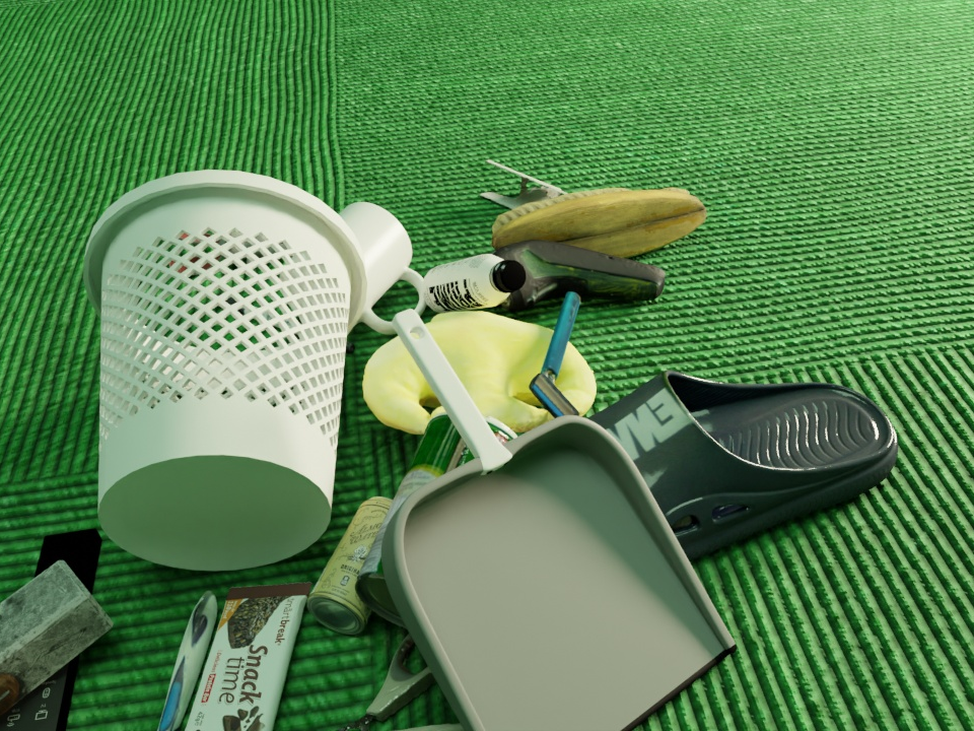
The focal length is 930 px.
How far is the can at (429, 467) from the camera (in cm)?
55.5
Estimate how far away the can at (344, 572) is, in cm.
57.5
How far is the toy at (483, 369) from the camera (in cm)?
67.7
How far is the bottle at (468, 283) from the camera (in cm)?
73.3
